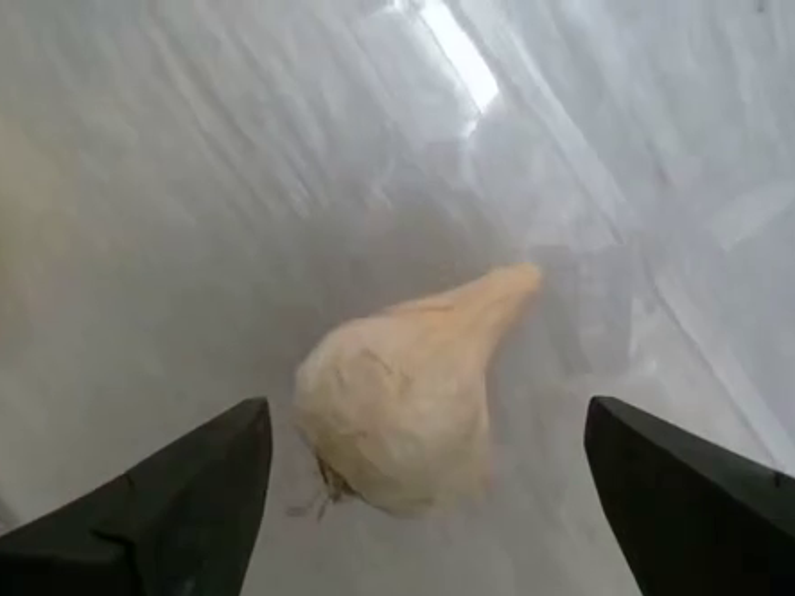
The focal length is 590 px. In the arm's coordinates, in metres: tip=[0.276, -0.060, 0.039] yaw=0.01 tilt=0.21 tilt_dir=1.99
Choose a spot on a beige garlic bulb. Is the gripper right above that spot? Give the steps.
Beige garlic bulb: at (390, 377)
Spot straight below the gripper: (431, 423)
Gap right in the picture ~ -0.009 m
Gap up in the picture ~ 0.009 m
Picture right, in the arm's axes = (cos(yaw), sin(yaw)) = (cos(0.01), sin(0.01)) = (1.000, 0.010)
Picture up, in the arm's axes = (-sin(yaw), cos(yaw)) = (-0.010, 1.000)
Move = gap right * picture right + gap up * picture up = -0.009 * (1.000, 0.010) + 0.009 * (-0.010, 1.000) = (-0.009, 0.009) m
Goal = tip + move = (0.276, -0.060) + (-0.009, 0.009) = (0.267, -0.051) m
Distance to move = sqrt((-0.009)**2 + 0.009**2) = 0.013 m
Lined up (within 0.02 m)? 0.013 < 0.02, so yes
